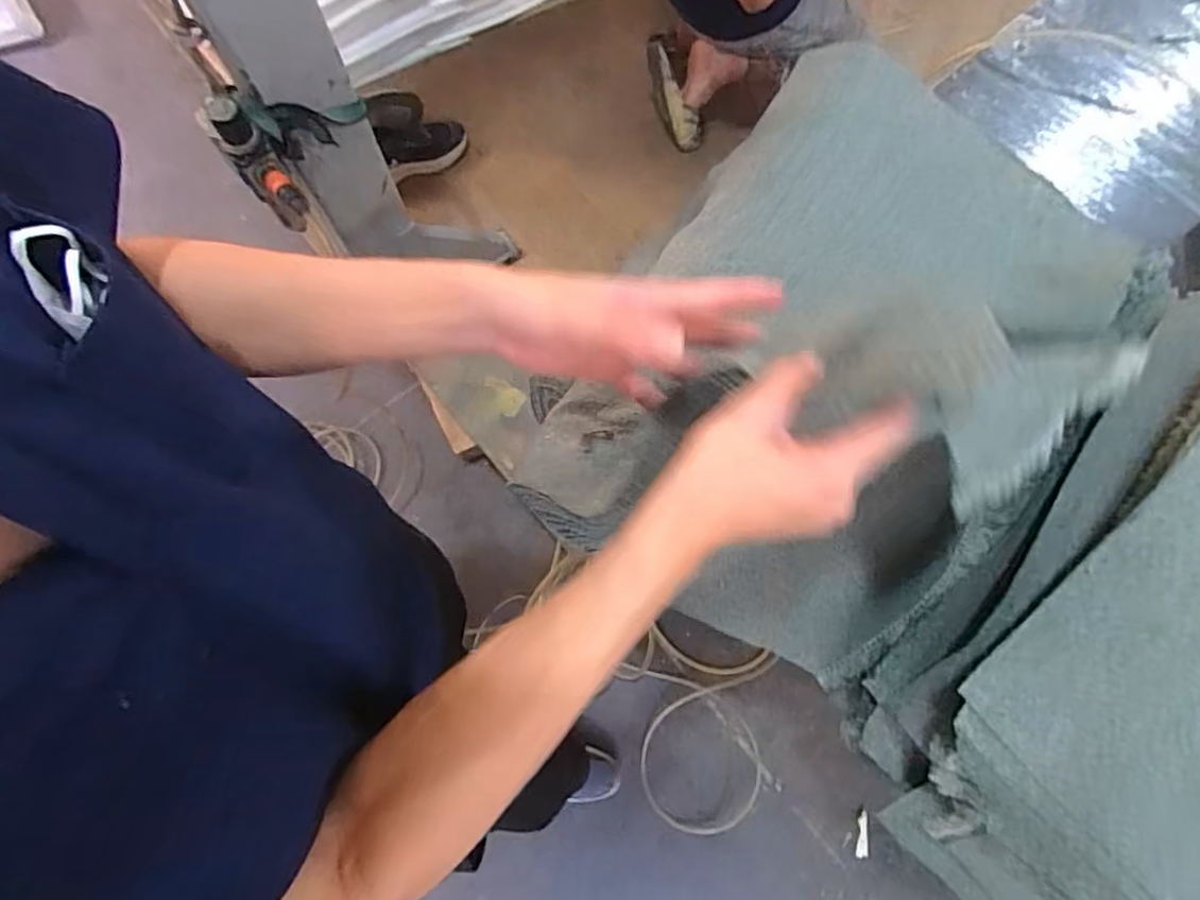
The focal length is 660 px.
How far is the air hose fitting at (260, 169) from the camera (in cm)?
81.6
